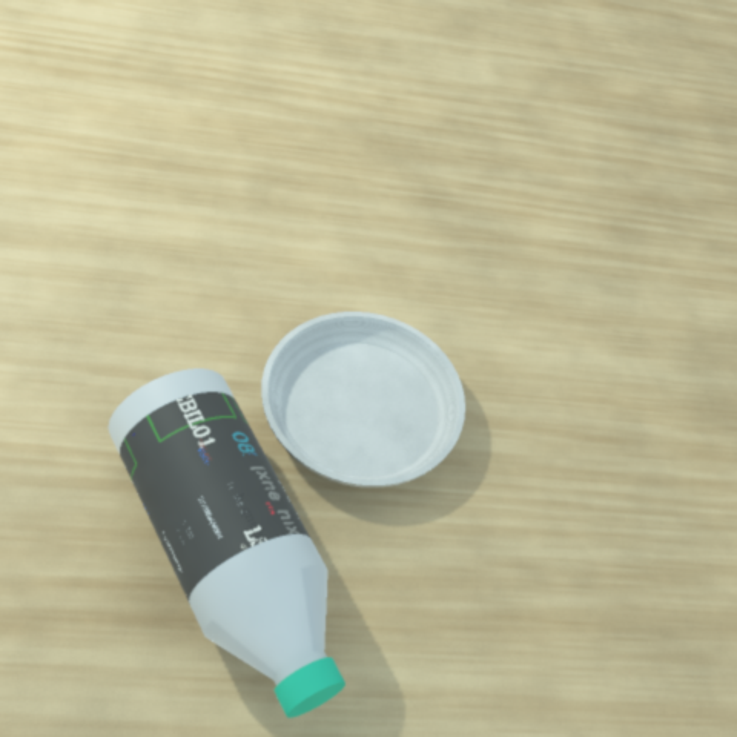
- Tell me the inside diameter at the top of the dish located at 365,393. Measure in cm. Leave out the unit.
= 11
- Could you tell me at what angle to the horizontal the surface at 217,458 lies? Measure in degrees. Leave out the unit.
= 4
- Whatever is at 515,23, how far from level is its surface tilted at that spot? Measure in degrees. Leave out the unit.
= 0
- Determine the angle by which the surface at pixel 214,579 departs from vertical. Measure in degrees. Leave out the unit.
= 45
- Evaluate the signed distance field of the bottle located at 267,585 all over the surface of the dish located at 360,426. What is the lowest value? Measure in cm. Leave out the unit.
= 2
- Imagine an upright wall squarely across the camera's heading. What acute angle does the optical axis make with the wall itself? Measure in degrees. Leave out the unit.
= 36
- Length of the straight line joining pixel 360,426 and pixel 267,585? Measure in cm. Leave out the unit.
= 15
